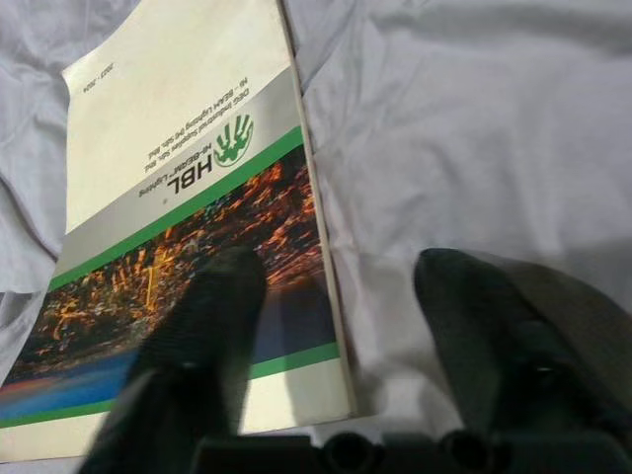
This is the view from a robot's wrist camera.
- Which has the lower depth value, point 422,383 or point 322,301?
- Point 422,383
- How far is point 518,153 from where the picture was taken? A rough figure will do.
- 0.10 meters
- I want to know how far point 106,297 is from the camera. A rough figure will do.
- 0.20 meters
